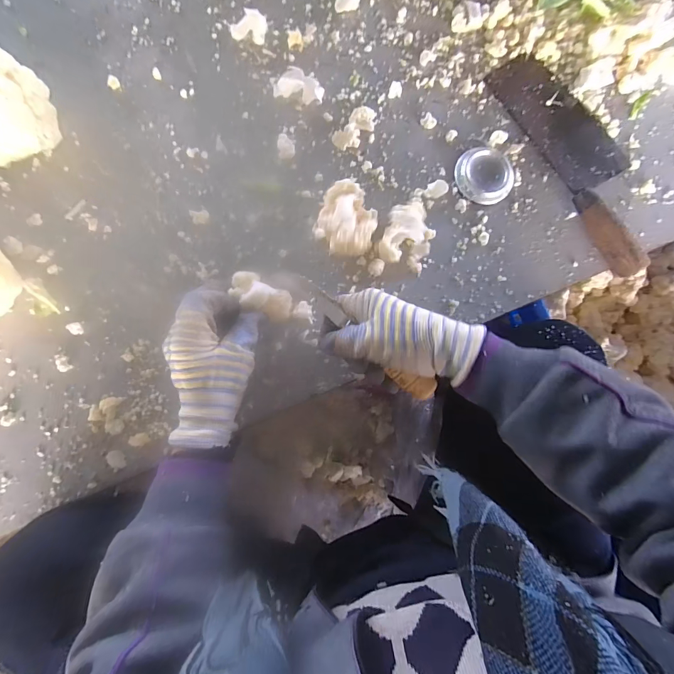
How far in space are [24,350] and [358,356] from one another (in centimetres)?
31.3

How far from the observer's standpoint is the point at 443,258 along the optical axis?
0.39 meters

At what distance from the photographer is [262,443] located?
593mm

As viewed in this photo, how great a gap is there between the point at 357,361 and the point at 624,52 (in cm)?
46.8

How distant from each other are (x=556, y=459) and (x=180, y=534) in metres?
0.27

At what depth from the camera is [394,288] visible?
37.8 centimetres

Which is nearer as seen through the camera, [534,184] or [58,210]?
[58,210]

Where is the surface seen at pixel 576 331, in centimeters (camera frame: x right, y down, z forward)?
(21.5, -0.5, 33.0)

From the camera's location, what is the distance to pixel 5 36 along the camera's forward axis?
0.37 m

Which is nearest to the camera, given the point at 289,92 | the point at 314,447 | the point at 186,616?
the point at 186,616

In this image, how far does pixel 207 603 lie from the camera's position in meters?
0.25

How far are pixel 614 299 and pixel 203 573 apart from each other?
60.3 cm

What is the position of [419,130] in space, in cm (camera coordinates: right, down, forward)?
(8.9, -22.4, 39.8)

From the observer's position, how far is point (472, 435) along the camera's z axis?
0.41 meters

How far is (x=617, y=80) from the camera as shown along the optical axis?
41.2cm

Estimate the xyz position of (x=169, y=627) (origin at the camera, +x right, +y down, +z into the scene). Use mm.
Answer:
(-105, 182, 230)

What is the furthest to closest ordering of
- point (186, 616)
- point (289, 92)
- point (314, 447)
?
point (314, 447) > point (289, 92) > point (186, 616)

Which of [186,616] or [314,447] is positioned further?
[314,447]

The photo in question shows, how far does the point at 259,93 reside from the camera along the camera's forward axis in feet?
1.27

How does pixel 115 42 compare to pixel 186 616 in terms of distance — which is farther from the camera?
pixel 115 42

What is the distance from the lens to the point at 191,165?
14.74 inches

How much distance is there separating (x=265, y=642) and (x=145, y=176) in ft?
1.30

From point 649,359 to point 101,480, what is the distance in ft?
2.25
